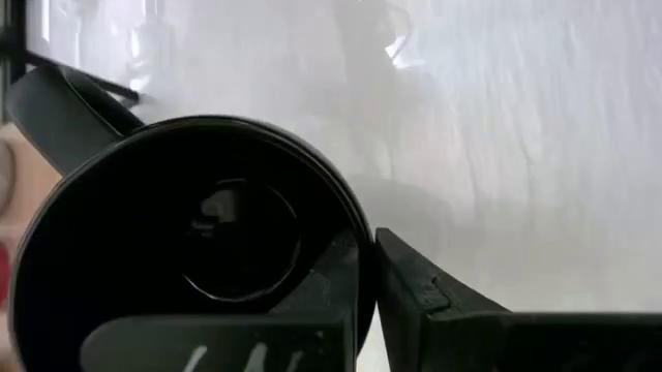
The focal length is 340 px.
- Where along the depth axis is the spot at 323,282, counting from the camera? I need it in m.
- That's 0.069 m.
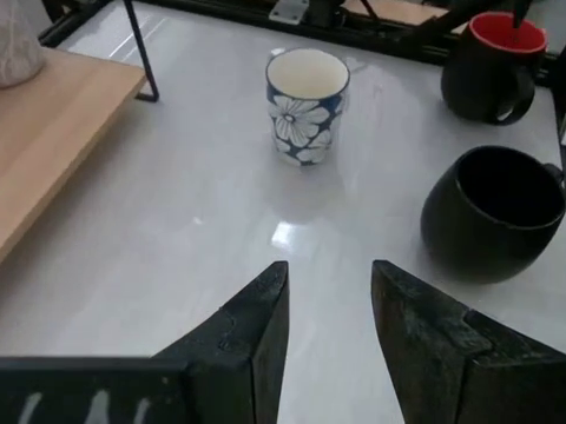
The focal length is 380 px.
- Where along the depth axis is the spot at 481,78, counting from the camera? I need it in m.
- That's 0.435 m.
